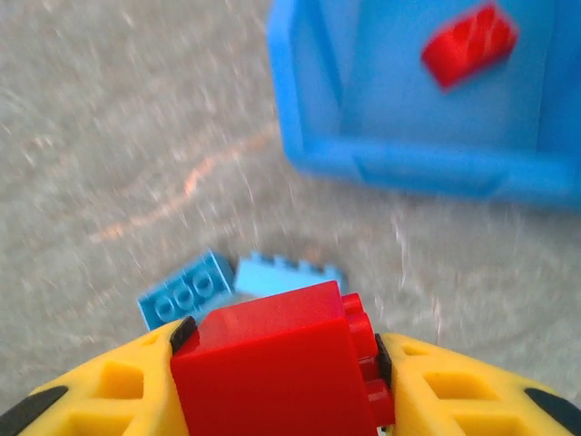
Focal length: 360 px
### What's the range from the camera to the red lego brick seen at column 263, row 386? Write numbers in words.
seven centimetres

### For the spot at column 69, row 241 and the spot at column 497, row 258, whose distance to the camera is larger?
the spot at column 69, row 241

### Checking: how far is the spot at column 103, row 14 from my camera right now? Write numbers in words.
thirty-five centimetres

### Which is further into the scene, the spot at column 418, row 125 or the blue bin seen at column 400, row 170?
the spot at column 418, row 125

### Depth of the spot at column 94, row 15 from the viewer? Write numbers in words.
thirty-five centimetres

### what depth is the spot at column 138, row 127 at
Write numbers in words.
thirty centimetres

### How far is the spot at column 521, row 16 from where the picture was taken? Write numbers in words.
twenty-three centimetres

